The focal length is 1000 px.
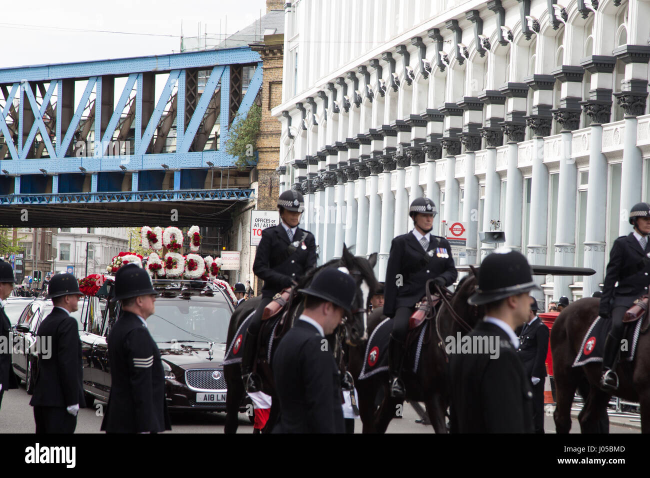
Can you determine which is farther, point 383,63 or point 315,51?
point 315,51

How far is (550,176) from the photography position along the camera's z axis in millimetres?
31094

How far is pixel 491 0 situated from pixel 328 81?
19171 millimetres

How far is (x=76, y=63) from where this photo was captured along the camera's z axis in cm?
6806

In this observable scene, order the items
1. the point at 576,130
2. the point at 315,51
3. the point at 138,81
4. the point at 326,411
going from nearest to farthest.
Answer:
1. the point at 326,411
2. the point at 576,130
3. the point at 315,51
4. the point at 138,81

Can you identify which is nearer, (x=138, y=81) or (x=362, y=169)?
(x=362, y=169)

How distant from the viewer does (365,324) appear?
883cm

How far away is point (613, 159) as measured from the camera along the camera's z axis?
89.4 ft

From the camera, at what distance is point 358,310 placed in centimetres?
851

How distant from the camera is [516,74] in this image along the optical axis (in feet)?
109

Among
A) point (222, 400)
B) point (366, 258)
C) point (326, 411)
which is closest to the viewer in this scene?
point (326, 411)

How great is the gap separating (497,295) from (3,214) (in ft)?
258

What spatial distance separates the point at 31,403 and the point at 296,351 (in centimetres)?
387

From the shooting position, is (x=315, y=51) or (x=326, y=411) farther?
(x=315, y=51)

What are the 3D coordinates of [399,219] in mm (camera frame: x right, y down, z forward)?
(3265, -863, 43531)

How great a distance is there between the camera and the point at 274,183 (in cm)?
5972

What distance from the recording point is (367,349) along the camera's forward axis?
36.0 feet

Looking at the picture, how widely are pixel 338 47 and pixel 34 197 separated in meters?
28.6

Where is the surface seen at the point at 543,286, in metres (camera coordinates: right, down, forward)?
(6.72, 1.45, 30.61)

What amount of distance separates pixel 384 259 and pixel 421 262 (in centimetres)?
3359

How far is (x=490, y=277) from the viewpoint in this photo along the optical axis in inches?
181

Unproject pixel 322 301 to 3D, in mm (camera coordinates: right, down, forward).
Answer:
(-14, 328, 5203)

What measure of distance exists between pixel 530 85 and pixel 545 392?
15.4 meters
